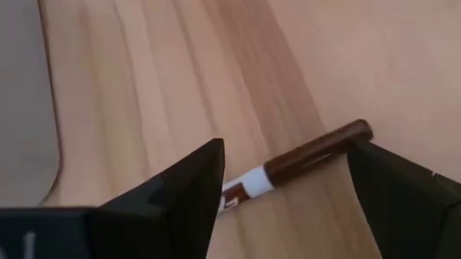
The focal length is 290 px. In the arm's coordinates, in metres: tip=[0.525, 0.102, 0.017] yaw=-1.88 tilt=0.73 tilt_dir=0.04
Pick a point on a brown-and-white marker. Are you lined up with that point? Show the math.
Brown-and-white marker: at (300, 161)
Where the gripper would land, going straight down: (294, 156)
Error right in the picture ≈ 0.002 m
Error up in the picture ≈ -0.003 m
Picture right, in the arm's axes = (cos(yaw), sin(yaw)) = (cos(-1.88), sin(-1.88)) = (-0.304, -0.953)
Picture up, in the arm's axes = (-sin(yaw), cos(yaw)) = (0.953, -0.304)
Move = error right × picture right + error up × picture up = 0.002 × (-0.304, -0.953) + (-0.003) × (0.953, -0.304) = (-0.003, -0.001) m
New position = tip + move = (0.525, 0.102) + (-0.003, -0.001) = (0.522, 0.101) m
Distance to move = √((-0.003)² + (-0.001)²) = 0.003 m
Lined up (within 0.02 m)? 0.003 < 0.02, so yes
